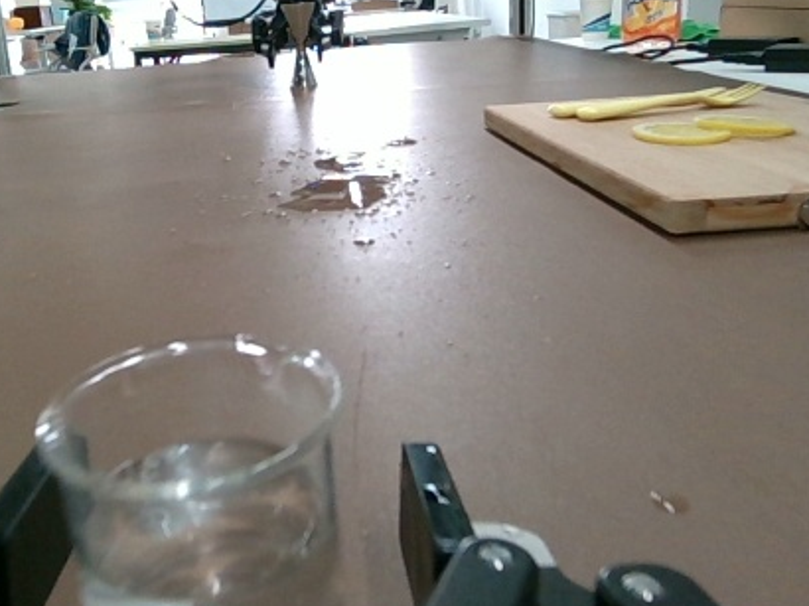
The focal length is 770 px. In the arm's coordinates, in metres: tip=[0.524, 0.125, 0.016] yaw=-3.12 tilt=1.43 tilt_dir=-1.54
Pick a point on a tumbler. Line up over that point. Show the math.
Tumbler: pixel (192, 506)
Where the gripper would land: (248, 514)
Offset right in the image: about -0.011 m
Offset up in the image: about -0.002 m
Image right, in the arm's axes = (cos(yaw), sin(yaw)) = (cos(-3.12), sin(-3.12)) = (-1.000, -0.022)
Image up, in the arm's axes = (-sin(yaw), cos(yaw)) = (0.022, -1.000)
Move = offset right * image right + offset up * image up = -0.011 * (-1.000, -0.022) + (-0.002) * (0.022, -1.000) = (0.011, 0.002) m
New position = tip + move = (0.524, 0.125) + (0.011, 0.002) = (0.535, 0.127) m
Length of the move = sqrt(0.011^2 + 0.002^2) = 0.011 m
Lined up before moving (within 0.02 m)? 0.011 < 0.02, so yes
